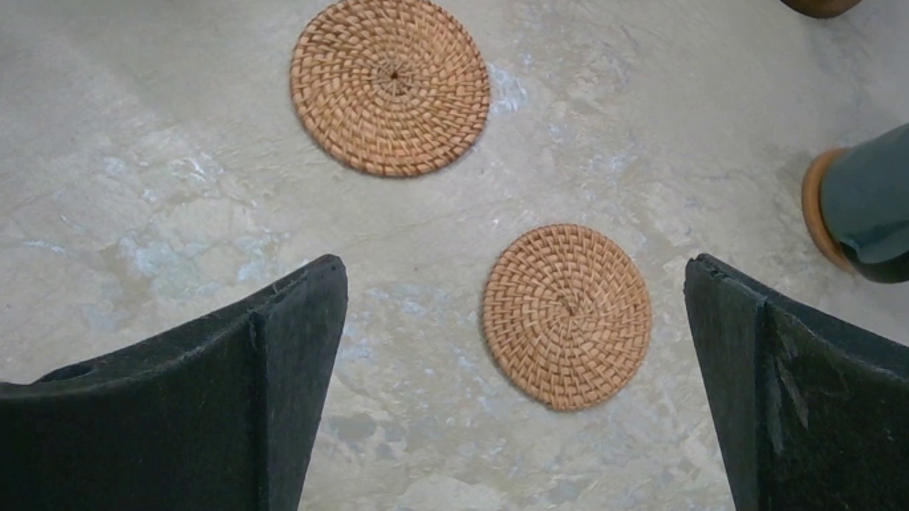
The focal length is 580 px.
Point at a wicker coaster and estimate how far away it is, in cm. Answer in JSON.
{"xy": [392, 90], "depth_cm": 31.1}
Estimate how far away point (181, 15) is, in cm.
29.0
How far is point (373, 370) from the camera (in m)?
0.282
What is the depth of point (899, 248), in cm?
31.7
